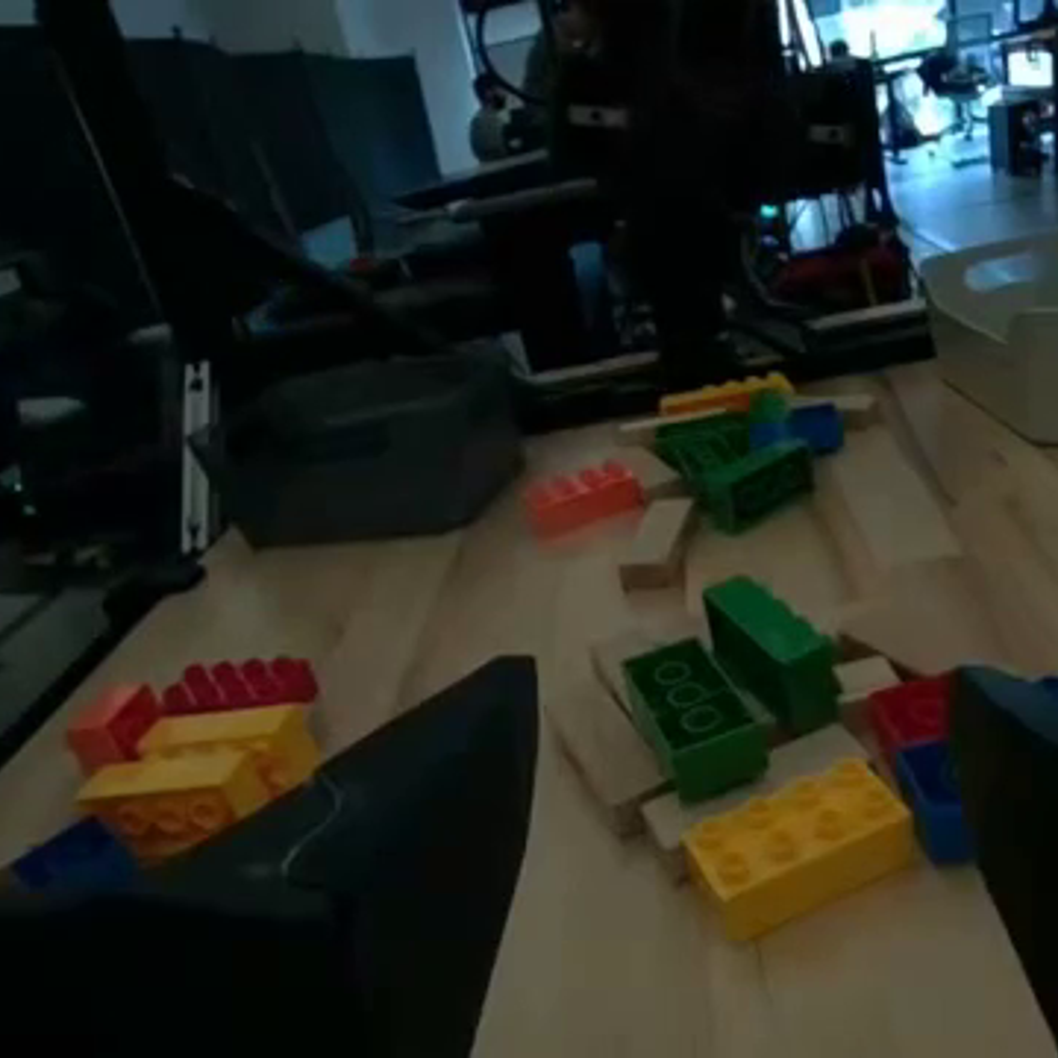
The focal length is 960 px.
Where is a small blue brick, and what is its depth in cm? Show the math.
Pixel: (927, 765)
Endpoints: (918, 744), (948, 863)
Size in the image = √((948 − 918)² + (863 − 744)²) = 123 px
Actual size ≈ 3.7 cm
Distance = focal length × actual size / size in the image = 960 × 3.7 / 123 = 28.9 cm
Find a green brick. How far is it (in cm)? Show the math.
Pixel: (697, 724)
Endpoints: (651, 743), (738, 693)
Size in the image = √((738 − 651)² + (743 − 693)²) = 100 px
Actual size ≈ 3.5 cm
Distance = focal length × actual size / size in the image = 960 × 3.5 / 100 = 33.6 cm
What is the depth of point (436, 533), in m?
0.605
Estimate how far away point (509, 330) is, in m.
1.111
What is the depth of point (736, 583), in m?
0.376
